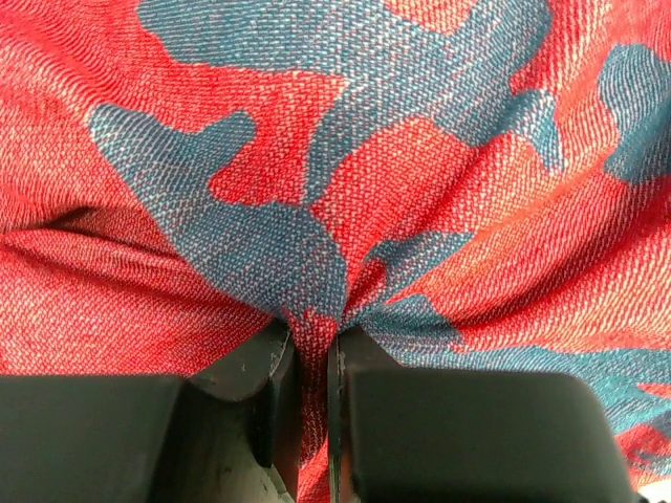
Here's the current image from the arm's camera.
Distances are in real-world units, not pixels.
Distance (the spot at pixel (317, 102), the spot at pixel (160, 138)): 39 mm
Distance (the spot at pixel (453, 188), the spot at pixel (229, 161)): 57 mm
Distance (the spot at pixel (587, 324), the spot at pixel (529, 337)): 16 mm
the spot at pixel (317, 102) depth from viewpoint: 96 mm
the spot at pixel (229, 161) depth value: 102 mm
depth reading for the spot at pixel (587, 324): 114 mm
